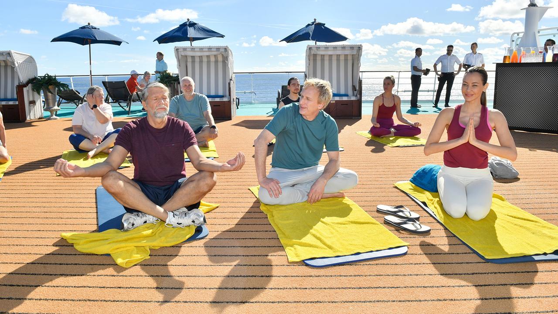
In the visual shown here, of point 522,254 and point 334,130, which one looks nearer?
point 522,254

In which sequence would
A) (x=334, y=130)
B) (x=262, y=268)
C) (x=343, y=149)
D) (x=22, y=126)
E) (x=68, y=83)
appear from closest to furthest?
(x=262, y=268), (x=334, y=130), (x=343, y=149), (x=22, y=126), (x=68, y=83)

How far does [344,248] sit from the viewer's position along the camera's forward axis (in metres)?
2.53

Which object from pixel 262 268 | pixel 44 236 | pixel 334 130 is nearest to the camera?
pixel 262 268

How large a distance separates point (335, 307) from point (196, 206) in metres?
1.45

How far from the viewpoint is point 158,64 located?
36.1ft

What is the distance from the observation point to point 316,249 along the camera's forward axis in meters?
2.54

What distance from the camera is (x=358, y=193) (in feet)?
12.3

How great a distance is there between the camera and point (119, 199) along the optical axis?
2789 mm

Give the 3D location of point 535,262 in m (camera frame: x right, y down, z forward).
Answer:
(1.50, 0.62, 2.39)

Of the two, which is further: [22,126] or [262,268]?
[22,126]

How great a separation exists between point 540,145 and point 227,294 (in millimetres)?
5823

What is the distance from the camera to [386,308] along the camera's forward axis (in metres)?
1.94

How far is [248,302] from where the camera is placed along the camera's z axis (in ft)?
6.51

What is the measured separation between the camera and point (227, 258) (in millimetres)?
2467

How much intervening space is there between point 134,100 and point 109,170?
9.75 meters

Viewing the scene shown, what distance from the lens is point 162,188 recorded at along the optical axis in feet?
9.81

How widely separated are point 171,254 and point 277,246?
0.66m

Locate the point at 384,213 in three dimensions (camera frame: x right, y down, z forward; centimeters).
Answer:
(83, 44, 321)

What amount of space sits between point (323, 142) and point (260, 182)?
667 mm

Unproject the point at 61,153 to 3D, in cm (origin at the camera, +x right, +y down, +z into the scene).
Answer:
(-311, -5, 585)

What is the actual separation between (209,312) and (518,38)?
10.9 meters

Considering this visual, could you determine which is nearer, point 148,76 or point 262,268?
point 262,268
